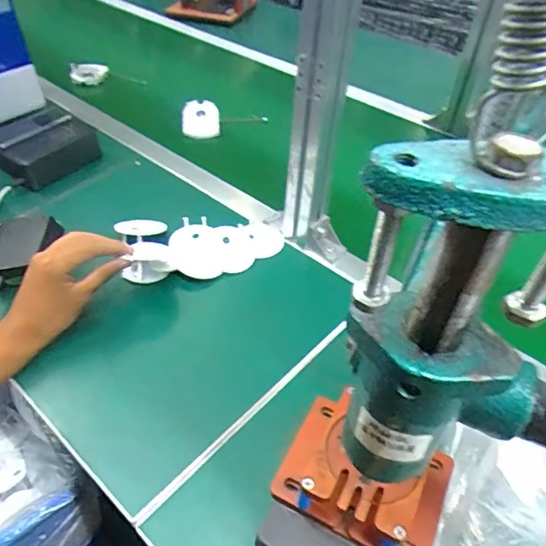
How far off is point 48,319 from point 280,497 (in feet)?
0.948

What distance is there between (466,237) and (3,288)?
52.0cm

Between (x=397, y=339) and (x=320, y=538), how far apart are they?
0.212m

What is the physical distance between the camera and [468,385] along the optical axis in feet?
0.589

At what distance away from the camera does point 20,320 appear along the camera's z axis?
463 mm

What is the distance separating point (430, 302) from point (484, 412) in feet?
0.244

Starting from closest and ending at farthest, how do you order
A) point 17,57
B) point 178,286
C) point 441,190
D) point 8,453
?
point 441,190
point 178,286
point 17,57
point 8,453

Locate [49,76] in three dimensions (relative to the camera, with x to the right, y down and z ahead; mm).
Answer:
(-391, -343, 843)

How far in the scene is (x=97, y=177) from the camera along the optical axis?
67.1cm

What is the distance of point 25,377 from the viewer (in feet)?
1.552

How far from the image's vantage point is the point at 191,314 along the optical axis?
22.53 inches

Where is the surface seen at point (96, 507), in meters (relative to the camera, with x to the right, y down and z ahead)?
(-0.220, 0.292, 0.602)

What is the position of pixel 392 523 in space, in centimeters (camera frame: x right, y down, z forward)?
(7.3, 15.4, 29.6)

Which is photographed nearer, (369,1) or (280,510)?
(280,510)

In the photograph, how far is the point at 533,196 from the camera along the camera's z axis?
0.128 meters

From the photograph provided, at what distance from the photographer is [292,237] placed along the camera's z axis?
617mm

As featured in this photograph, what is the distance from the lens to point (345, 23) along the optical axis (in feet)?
1.428

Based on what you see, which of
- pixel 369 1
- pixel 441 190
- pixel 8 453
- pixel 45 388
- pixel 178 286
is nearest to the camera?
pixel 441 190

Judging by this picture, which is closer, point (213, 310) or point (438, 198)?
point (438, 198)

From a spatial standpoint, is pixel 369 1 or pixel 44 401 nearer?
pixel 369 1

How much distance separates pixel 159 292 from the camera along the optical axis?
0.552 m

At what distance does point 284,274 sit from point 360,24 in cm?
28.5

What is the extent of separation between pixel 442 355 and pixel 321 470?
0.168 m
